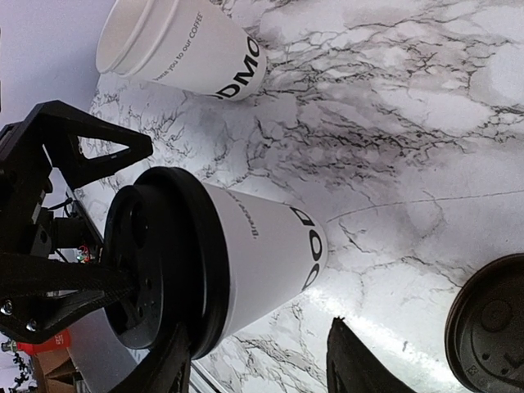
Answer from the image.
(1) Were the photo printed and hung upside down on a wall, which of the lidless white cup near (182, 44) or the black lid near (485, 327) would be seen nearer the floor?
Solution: the lidless white cup
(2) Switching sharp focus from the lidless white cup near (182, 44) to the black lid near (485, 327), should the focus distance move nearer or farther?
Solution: nearer
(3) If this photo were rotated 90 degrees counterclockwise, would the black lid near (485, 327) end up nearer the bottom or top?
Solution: top
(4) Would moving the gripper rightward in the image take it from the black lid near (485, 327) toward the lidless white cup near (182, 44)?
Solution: no
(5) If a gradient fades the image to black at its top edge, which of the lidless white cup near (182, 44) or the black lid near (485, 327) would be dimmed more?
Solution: the lidless white cup
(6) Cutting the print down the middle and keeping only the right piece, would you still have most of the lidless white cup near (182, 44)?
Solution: no
